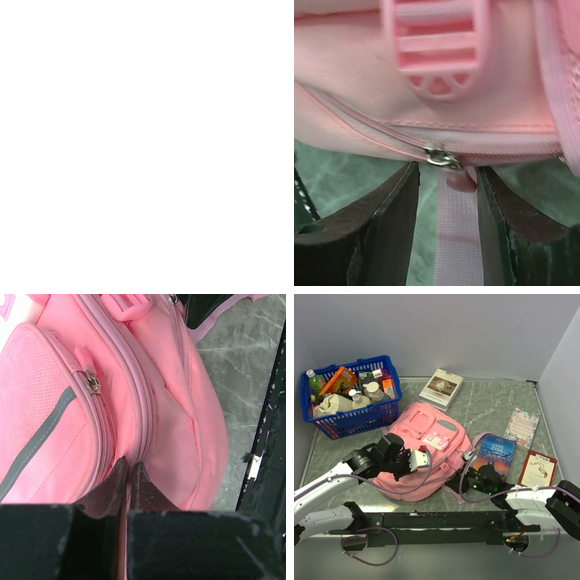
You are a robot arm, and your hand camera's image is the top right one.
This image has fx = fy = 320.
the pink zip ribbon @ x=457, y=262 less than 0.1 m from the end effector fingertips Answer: yes
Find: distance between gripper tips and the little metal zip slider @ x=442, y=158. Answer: Roughly 1.0 in.
